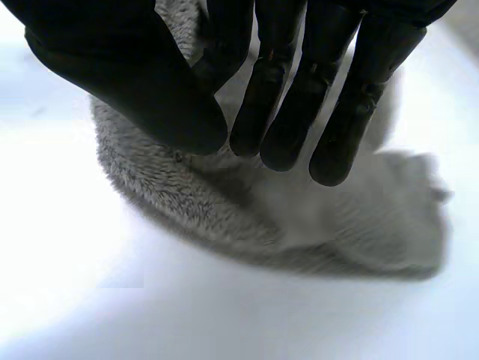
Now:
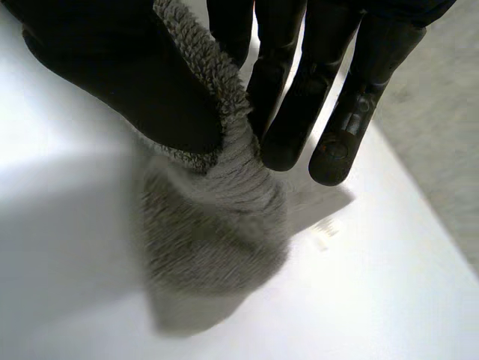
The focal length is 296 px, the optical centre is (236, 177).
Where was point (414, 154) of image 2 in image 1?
out of view
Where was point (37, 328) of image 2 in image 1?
out of view
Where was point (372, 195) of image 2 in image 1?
out of view
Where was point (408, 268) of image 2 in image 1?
out of view
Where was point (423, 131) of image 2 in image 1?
out of view
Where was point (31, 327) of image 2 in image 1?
out of view
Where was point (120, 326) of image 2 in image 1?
out of view
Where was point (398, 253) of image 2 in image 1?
out of view
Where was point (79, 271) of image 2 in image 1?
out of view
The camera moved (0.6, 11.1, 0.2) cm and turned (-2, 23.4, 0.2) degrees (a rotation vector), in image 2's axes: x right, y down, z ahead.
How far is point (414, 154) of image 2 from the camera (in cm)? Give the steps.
Match in image 1: out of view, so can't triangulate
Depth by eye ~ 58.4 cm
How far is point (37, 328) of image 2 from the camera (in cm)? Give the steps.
Match in image 1: out of view, so can't triangulate
Depth by eye ~ 11.6 cm
